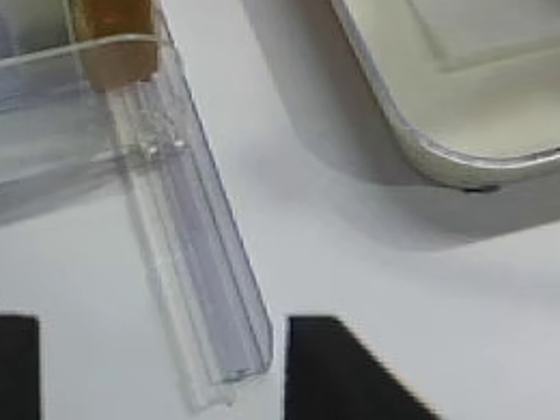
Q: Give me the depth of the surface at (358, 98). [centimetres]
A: ~36cm
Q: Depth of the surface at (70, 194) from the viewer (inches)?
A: ~13in
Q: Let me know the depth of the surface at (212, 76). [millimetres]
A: ~356mm
